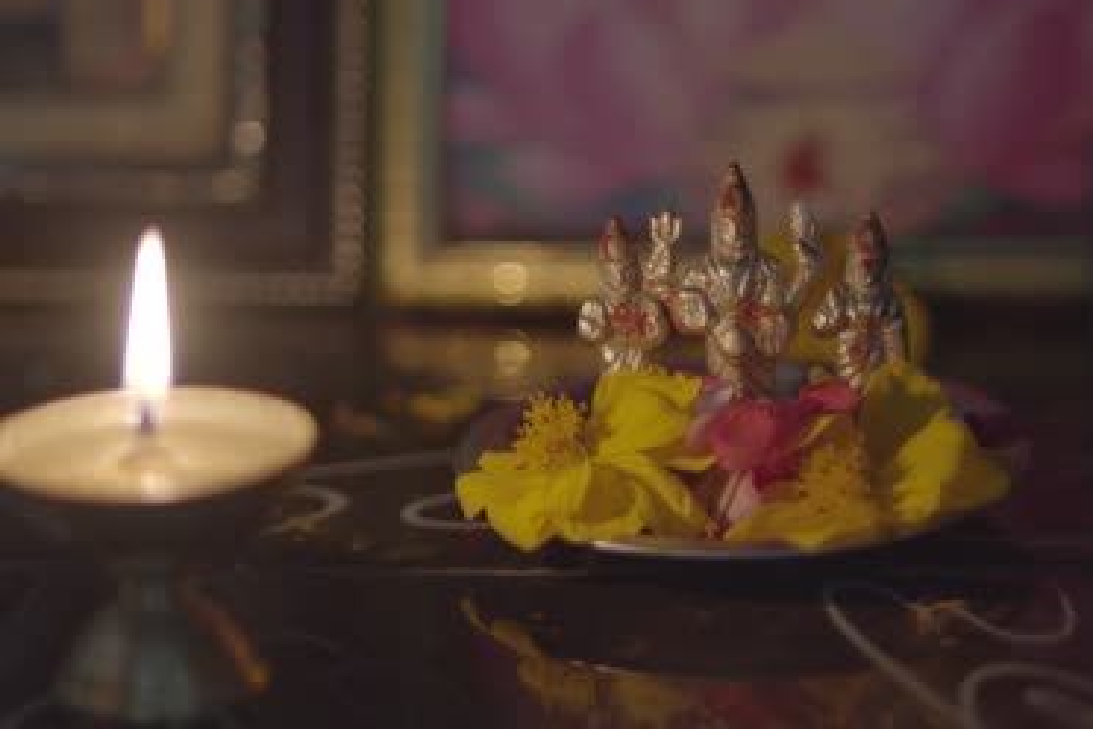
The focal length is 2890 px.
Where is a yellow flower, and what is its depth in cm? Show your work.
Position in the image: (879, 471)
Opposite edges: (727, 539), (971, 433)
Apparent size = √((971 − 727)² + (539 − 433)²) = 266 px
Real size ≈ 5.7 cm
Depth = focal length × real size / apparent size = 2890 × 5.7 / 266 = 61.9 cm
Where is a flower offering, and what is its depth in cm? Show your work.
Position in the image: (738, 413)
Opposite edges: (456, 483), (944, 395)
Apparent size = √((944 − 456)² + (483 − 395)²) = 496 px
Real size ≈ 10.8 cm
Depth = focal length × real size / apparent size = 2890 × 10.8 / 496 = 62.9 cm
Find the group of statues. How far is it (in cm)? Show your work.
Position in the image: (741, 295)
Opposite edges: (586, 301), (900, 304)
Apparent size = √((900 − 586)² + (304 − 301)²) = 314 px
Real size ≈ 7.2 cm
Depth = focal length × real size / apparent size = 2890 × 7.2 / 314 = 66.3 cm
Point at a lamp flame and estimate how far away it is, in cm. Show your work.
Position in the image: (148, 330)
Opposite edges: (148, 427), (151, 230)
Apparent size = √((151 − 148)² + (427 − 230)²) = 197 px
Real size ≈ 4.0 cm
Depth = focal length × real size / apparent size = 2890 × 4.0 / 197 = 58.7 cm
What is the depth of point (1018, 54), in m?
0.900
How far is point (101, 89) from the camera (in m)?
0.906
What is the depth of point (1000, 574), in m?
0.635
